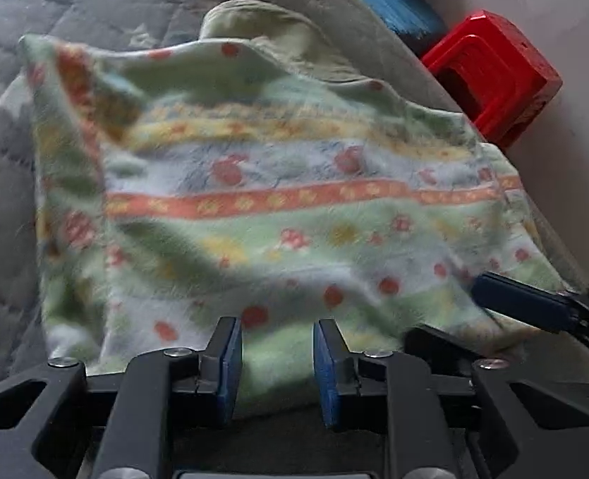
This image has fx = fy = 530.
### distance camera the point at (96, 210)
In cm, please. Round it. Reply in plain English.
Somewhere near 17 centimeters.

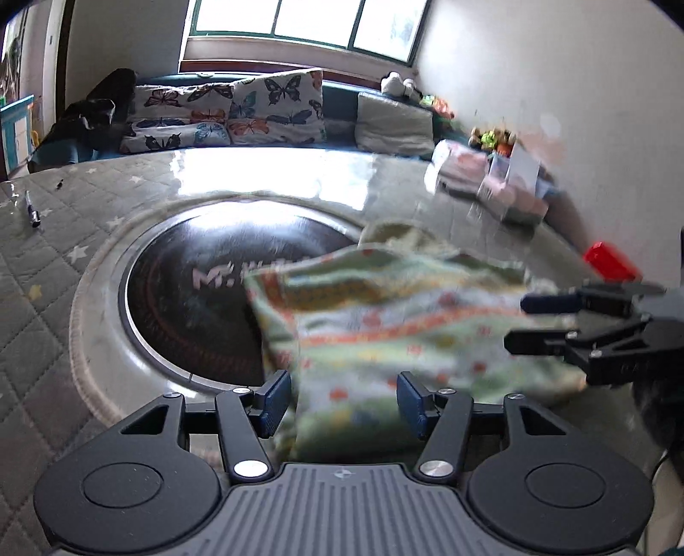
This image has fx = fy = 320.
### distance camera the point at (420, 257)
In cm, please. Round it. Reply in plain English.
Somewhere near 29 centimeters.

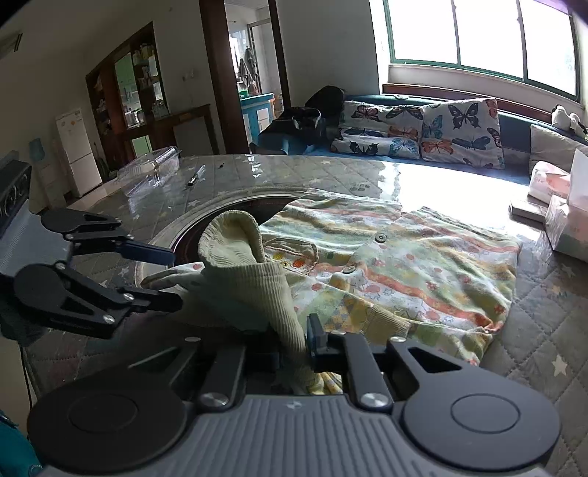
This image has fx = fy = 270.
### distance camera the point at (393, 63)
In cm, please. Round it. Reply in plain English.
Somewhere near 204 centimeters.

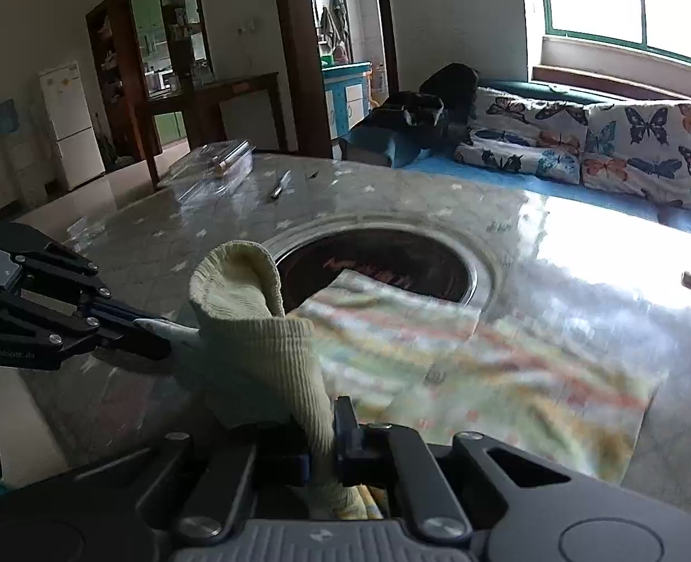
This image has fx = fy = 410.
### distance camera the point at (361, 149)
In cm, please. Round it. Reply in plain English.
Somewhere near 165 centimeters.

